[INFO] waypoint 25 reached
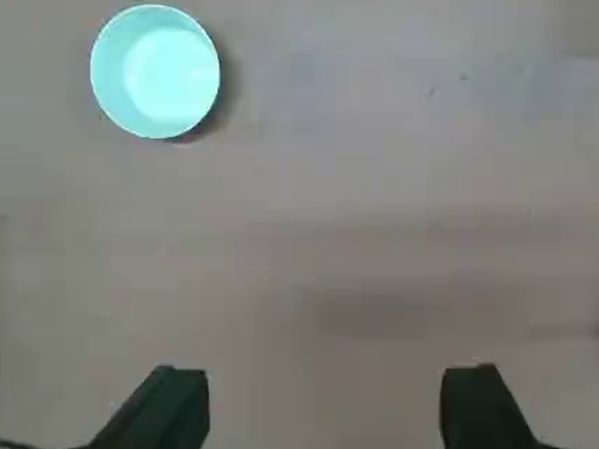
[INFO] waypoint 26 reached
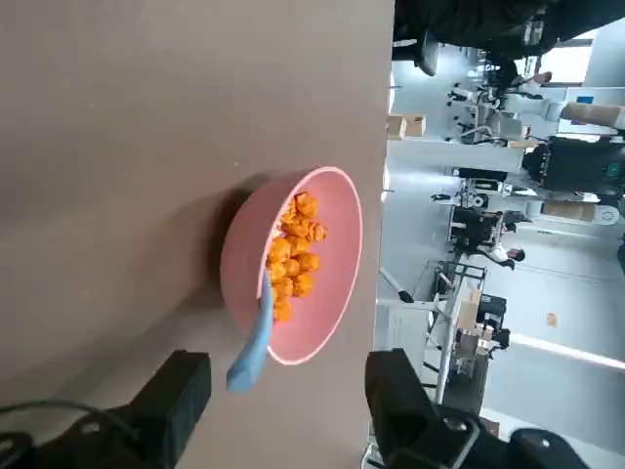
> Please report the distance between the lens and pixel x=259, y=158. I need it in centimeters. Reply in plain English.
Close to 26.9cm.
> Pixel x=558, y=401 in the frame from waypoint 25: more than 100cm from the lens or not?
No.
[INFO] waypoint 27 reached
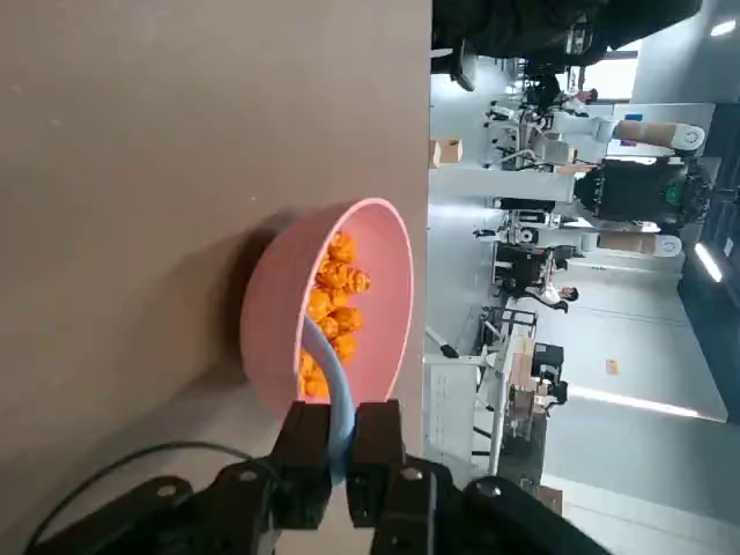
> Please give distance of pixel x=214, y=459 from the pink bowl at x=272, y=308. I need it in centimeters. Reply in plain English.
That's roughly 9.3cm.
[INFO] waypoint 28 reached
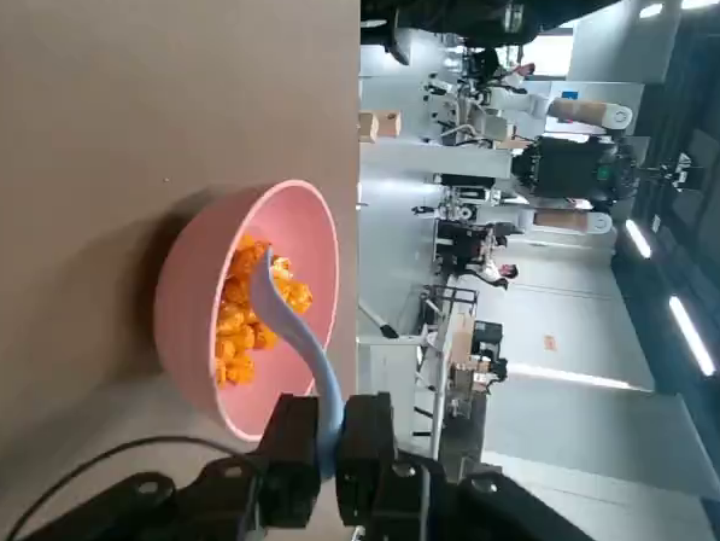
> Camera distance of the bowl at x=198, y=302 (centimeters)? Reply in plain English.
About 18.7cm from the camera.
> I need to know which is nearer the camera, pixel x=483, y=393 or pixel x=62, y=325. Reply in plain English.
Pixel x=62, y=325, by the look of it.
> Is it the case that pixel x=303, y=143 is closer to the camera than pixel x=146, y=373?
No.
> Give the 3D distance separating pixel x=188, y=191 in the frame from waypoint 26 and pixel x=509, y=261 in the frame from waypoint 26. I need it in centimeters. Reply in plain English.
The distance is about 746.5cm.
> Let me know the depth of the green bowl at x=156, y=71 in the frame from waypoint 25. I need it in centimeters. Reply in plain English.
I'd say 55.0cm.
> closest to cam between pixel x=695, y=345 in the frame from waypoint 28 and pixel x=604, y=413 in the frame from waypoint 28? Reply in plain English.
Pretty sure it's pixel x=695, y=345 in the frame from waypoint 28.
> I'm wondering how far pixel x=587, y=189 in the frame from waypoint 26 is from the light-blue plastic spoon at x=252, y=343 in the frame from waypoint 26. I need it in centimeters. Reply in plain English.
They're about 197.1cm apart.
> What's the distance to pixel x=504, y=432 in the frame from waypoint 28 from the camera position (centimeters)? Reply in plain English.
Close to 537.3cm.
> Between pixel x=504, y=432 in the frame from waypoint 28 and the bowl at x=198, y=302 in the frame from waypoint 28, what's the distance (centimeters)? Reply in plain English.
It's about 578.0cm.
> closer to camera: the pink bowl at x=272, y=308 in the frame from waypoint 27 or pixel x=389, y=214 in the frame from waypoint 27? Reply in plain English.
That's the pink bowl at x=272, y=308 in the frame from waypoint 27.
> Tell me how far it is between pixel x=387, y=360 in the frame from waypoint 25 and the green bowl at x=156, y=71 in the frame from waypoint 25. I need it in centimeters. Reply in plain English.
Looks like 37.5cm.
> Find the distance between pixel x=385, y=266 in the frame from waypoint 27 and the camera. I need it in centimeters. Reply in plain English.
It's 28.8cm away.
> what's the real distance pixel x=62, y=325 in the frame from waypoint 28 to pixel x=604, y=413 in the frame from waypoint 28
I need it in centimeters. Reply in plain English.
The distance is about 630.4cm.
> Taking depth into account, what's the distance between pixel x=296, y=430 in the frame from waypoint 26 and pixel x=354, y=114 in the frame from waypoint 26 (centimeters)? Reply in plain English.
Approximately 34.7cm.
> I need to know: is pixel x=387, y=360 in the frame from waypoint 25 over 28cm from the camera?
Yes.
